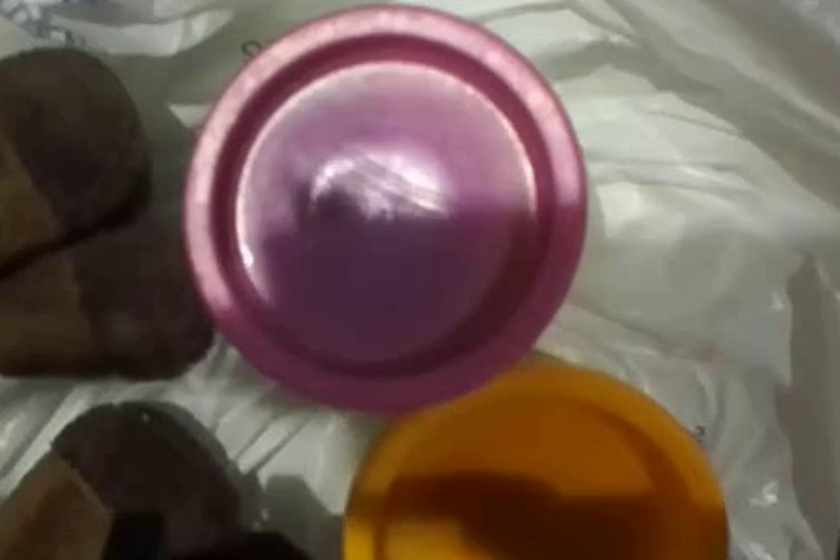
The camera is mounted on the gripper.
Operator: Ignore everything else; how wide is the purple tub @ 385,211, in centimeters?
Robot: 5.1 cm
